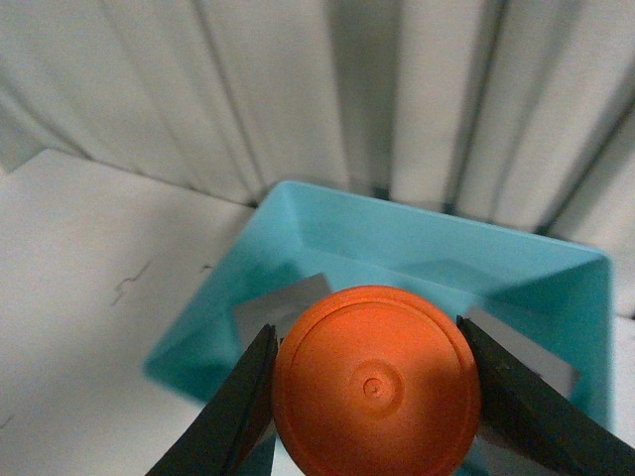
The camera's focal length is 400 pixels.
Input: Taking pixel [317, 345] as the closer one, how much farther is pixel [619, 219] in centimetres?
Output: 21.1 cm
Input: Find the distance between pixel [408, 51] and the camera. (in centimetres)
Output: 28.9 cm
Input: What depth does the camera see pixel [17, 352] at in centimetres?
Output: 45.0 cm
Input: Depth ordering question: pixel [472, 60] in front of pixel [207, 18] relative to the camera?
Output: Yes
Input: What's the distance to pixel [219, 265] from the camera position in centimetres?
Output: 34.5 cm
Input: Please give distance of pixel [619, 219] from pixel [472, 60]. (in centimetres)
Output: 16.8 cm
